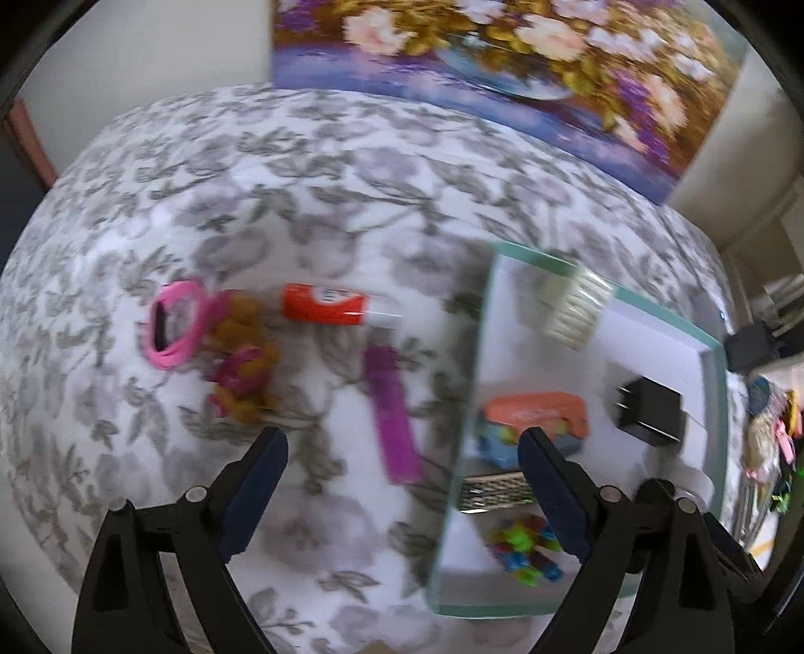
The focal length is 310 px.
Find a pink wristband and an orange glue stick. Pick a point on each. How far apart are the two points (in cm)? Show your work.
Pink wristband: at (182, 348), depth ≈ 16.5 cm
Orange glue stick: at (305, 303), depth ≈ 17.5 cm
Difference across the image ≈ 9.1 cm
Depth difference = 17.5 − 16.5 = 1.0 cm
Straight-line distance = √(difference across the image² + depth difference²) = √(9.1² + 1.0²) = 9.2 cm
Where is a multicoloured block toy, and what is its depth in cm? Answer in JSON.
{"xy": [515, 544], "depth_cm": 12.6}
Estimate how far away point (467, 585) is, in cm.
14.5
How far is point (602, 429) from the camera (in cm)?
18.4
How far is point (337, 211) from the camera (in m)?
0.224
